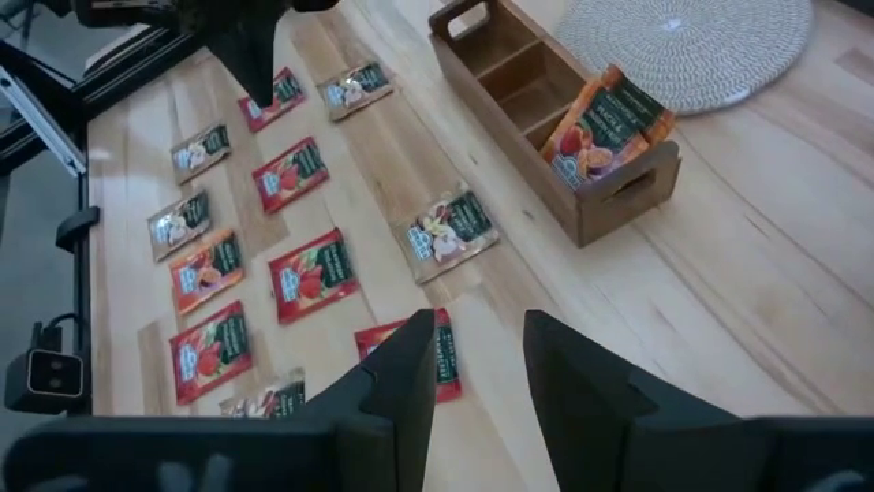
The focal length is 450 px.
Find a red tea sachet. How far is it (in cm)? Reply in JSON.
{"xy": [210, 353], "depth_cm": 38.4}
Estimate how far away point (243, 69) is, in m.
0.326
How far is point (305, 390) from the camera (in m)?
0.346
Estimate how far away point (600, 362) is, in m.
0.076
